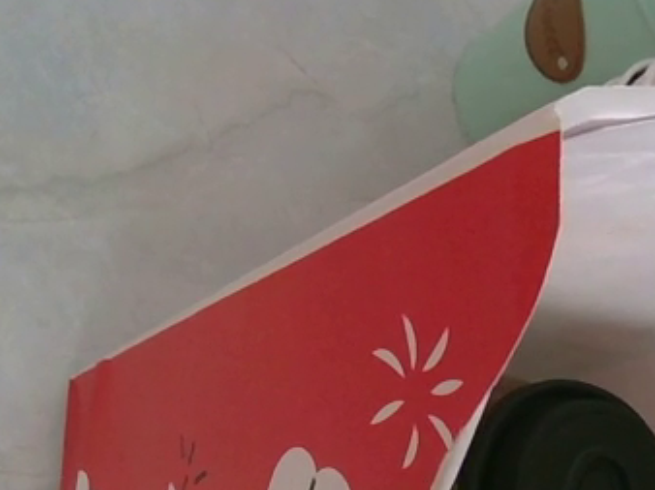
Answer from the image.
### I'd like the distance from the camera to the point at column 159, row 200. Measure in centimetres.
Around 35.1 cm.

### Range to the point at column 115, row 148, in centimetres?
Around 34.9 cm.

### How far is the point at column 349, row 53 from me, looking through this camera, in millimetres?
Around 414 mm.

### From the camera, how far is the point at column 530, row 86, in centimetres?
Around 37.8 cm.

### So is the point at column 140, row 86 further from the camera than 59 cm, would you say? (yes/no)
No.

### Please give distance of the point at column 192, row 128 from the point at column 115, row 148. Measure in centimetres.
Around 3.7 cm.

